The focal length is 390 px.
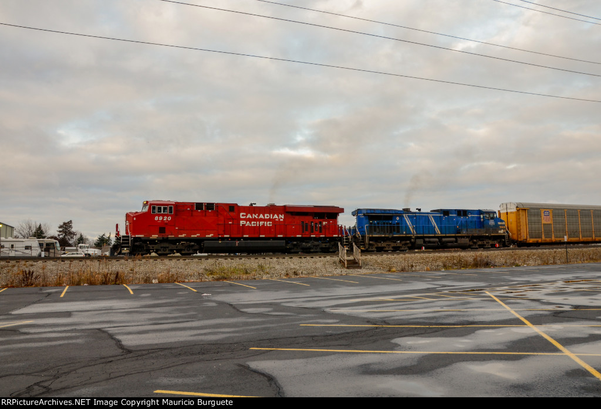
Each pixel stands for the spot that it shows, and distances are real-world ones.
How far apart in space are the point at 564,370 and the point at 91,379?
6.93 m

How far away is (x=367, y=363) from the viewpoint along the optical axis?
6.35m

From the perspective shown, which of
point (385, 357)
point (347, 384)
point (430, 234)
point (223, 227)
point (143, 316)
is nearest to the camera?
point (347, 384)

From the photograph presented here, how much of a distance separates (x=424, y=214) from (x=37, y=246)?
174 feet

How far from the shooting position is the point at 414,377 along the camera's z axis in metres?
5.59

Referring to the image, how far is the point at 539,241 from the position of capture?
42656mm

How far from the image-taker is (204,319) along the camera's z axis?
1008 centimetres

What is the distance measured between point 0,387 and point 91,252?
7973 cm

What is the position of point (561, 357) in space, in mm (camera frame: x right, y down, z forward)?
(4350, 2544, 6547)

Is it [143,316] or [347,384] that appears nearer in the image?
[347,384]

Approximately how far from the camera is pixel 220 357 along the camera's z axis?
6.74 m

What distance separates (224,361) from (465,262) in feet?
88.4

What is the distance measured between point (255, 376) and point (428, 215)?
36.3 meters

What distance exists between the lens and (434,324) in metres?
9.28

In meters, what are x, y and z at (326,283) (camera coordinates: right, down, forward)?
(1.22, 3.69, 18.41)

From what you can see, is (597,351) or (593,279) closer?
(597,351)

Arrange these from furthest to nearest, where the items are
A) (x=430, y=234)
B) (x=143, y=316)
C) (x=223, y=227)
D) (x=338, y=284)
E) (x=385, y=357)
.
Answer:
(x=430, y=234), (x=223, y=227), (x=338, y=284), (x=143, y=316), (x=385, y=357)

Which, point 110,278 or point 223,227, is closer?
point 110,278

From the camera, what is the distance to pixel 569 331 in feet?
27.3

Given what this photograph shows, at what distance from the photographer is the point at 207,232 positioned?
32.1 meters

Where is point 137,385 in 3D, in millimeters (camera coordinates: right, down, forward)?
(-2212, 2467, 5344)

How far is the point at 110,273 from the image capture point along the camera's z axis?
19.3 meters

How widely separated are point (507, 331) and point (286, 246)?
1020 inches
